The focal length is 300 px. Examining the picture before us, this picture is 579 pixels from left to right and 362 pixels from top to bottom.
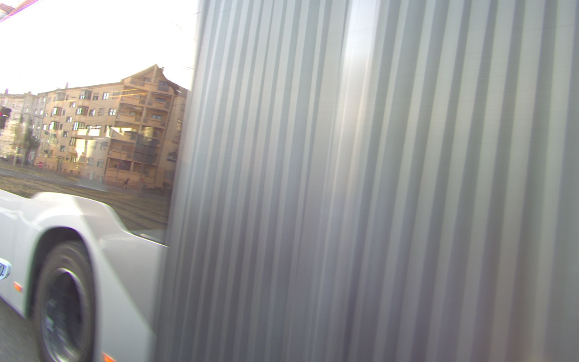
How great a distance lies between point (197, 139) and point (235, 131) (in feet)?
0.63

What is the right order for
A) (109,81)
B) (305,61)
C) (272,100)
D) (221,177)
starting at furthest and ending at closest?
(109,81) > (221,177) > (272,100) > (305,61)

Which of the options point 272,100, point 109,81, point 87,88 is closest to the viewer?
point 272,100

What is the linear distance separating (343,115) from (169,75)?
0.95m

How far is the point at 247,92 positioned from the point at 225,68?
0.66 ft

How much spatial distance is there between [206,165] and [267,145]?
296 millimetres

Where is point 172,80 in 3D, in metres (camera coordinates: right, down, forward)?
(-0.58, -0.51, 1.45)

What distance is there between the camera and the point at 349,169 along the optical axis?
3.58ft

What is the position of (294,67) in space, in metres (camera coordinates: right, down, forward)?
(0.01, -0.45, 1.13)

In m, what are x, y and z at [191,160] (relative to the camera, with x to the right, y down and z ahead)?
(-0.43, -0.12, 1.28)

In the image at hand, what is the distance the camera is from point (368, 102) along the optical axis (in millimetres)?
1058

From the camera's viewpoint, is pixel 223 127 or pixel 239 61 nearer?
pixel 239 61

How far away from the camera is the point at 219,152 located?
4.16ft

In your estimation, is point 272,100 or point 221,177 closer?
point 272,100

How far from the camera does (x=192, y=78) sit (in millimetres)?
1322

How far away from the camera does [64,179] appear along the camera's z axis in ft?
12.5

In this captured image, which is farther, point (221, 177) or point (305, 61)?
point (221, 177)

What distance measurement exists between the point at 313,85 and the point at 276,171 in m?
0.35

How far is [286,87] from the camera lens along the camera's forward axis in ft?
4.02

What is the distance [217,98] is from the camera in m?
1.28

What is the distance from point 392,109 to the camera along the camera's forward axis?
1.00 meters

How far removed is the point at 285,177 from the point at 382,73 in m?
0.54

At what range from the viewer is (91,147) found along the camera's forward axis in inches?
78.4
